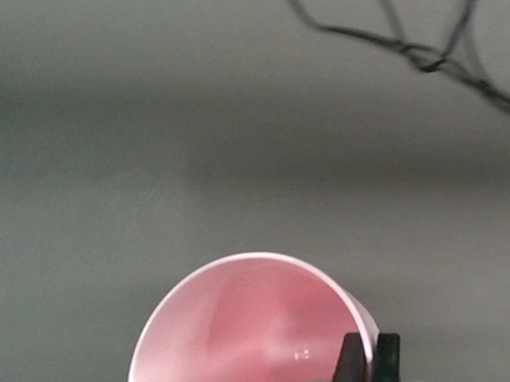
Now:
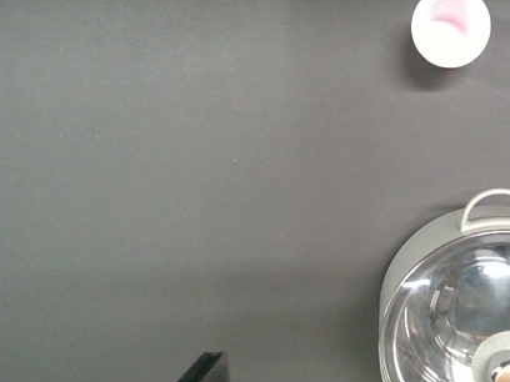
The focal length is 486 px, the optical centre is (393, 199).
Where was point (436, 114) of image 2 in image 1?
hidden
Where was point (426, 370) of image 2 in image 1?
out of view
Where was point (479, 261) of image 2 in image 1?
out of view
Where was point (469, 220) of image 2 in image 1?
out of view
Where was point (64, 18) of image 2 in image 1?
out of view
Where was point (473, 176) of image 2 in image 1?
out of view
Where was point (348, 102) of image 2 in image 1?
hidden
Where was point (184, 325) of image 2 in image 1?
out of view
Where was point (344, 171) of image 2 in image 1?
out of view
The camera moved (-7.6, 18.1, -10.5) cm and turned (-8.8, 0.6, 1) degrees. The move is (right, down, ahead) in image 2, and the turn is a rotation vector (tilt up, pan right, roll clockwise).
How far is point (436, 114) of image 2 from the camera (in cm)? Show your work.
Same point in image 1: hidden, so can't triangulate
Estimated depth: about 55.8 cm
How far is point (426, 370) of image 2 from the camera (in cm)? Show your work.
Same point in image 1: out of view, so can't triangulate
Estimated depth: about 50.8 cm
